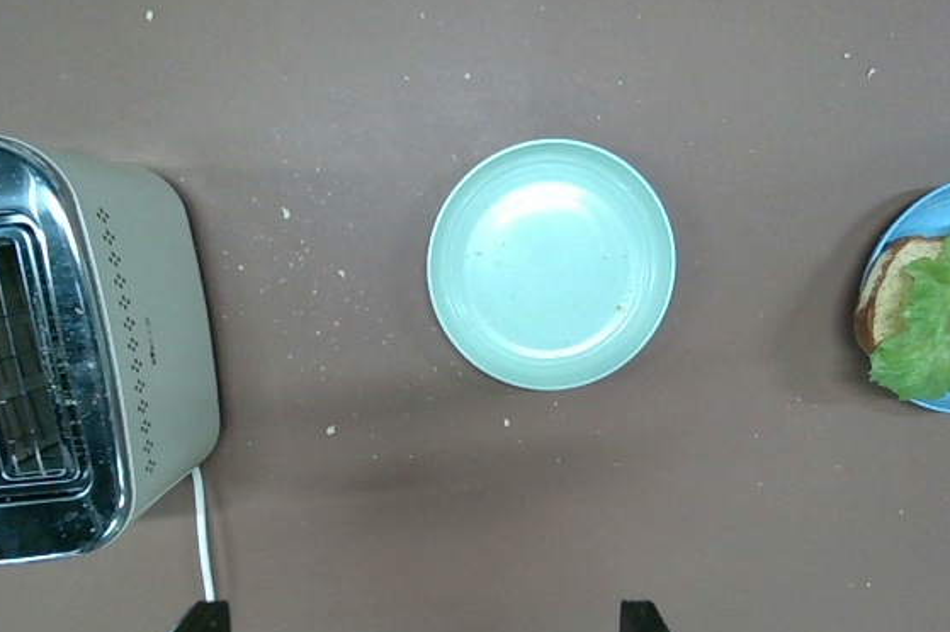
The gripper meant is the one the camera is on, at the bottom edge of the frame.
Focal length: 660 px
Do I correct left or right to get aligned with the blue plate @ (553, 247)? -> right
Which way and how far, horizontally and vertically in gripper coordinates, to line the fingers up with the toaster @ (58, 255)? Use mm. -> left by 215 millimeters, then up by 105 millimeters
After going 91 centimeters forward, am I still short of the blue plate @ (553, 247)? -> no
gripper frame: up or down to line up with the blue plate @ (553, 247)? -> up
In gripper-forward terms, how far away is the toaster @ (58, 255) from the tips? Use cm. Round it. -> 20 centimeters
